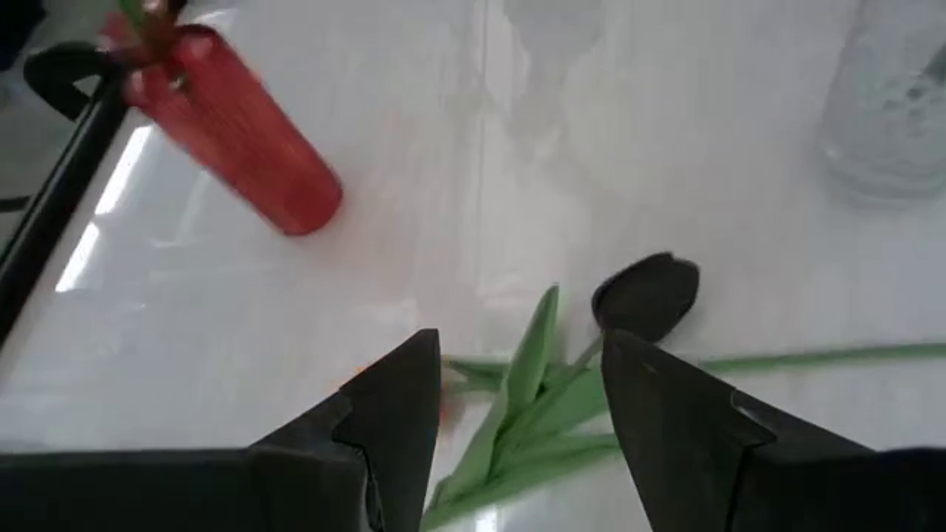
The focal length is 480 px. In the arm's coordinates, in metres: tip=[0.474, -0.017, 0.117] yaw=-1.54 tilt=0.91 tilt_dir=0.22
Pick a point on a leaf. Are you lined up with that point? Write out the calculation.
Leaf: pixel (518, 392)
Going straight down, the gripper lands at: (565, 445)
Error right in the image ≈ -0.018 m
Error up in the image ≈ 0.023 m
Image right, in the arm's axes = (cos(yaw), sin(yaw)) = (cos(-1.54), sin(-1.54)) = (0.031, -1.000)
Image up, in the arm's axes = (-sin(yaw), cos(yaw)) = (1.000, 0.031)
Move = error right × image right + error up × image up = -0.018 × (0.031, -1.000) + 0.023 × (1.000, 0.031) = (0.022, 0.019) m
New position = tip + move = (0.474, -0.017) + (0.022, 0.019) = (0.496, 0.002) m
Distance to move = √(0.022² + 0.019²) = 0.029 m
Lined up (within 0.02 m)? 0.029 ≥ 0.02, so no
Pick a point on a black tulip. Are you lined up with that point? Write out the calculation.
Black tulip: pixel (642, 302)
Going straight down, the gripper lands at: (565, 445)
Error right in the image ≈ 0.038 m
Error up in the image ≈ 0.050 m
Image right, in the arm's axes = (cos(yaw), sin(yaw)) = (cos(-1.54), sin(-1.54)) = (0.031, -1.000)
Image up, in the arm's axes = (-sin(yaw), cos(yaw)) = (1.000, 0.031)
Move = error right × image right + error up × image up = 0.038 × (0.031, -1.000) + 0.050 × (1.000, 0.031) = (0.051, -0.036) m
New position = tip + move = (0.474, -0.017) + (0.051, -0.036) = (0.525, -0.053) m
Distance to move = √(0.051² + (-0.036)²) = 0.062 m
Lined up (within 0.02 m)? 0.062 ≥ 0.02, so no
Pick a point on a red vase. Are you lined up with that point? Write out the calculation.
Red vase: pixel (198, 90)
Going straight down, the gripper lands at: (565, 445)
Error right in the image ≈ -0.139 m
Error up in the image ≈ 0.137 m
Image right, in the arm's axes = (cos(yaw), sin(yaw)) = (cos(-1.54), sin(-1.54)) = (0.031, -1.000)
Image up, in the arm's axes = (-sin(yaw), cos(yaw)) = (1.000, 0.031)
Move = error right × image right + error up × image up = -0.139 × (0.031, -1.000) + 0.137 × (1.000, 0.031) = (0.133, 0.143) m
New position = tip + move = (0.474, -0.017) + (0.133, 0.143) = (0.607, 0.126) m
Distance to move = √(0.133² + 0.143²) = 0.195 m
Lined up (within 0.02 m)? 0.195 ≥ 0.02, so no
